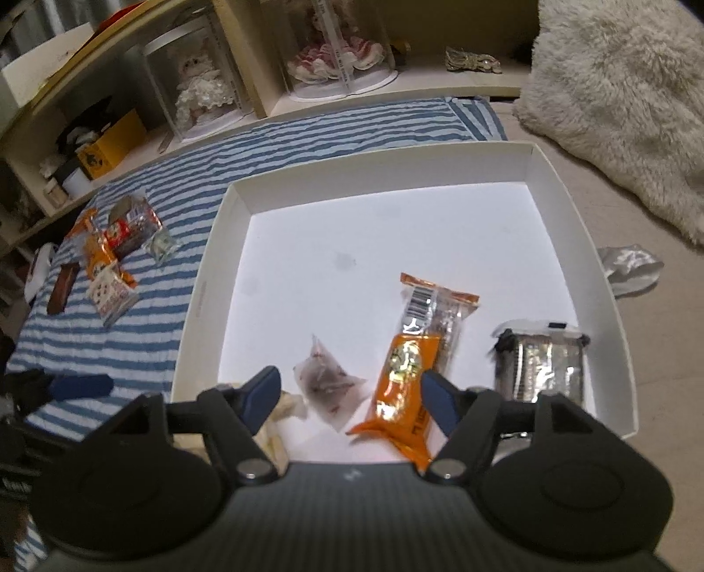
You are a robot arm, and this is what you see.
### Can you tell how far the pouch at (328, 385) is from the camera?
Roughly 22.7 cm.

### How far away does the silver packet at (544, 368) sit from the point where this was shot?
It's 18.0 cm away.

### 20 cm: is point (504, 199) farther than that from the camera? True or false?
true

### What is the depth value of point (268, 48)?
Close to 43.3 cm.

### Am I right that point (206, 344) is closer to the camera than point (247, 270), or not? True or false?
true

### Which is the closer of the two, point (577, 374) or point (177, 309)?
Point (577, 374), it seems.

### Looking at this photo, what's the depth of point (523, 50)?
Its depth is about 49.1 cm.

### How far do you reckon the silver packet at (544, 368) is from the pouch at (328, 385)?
I'd say 14.8 cm.

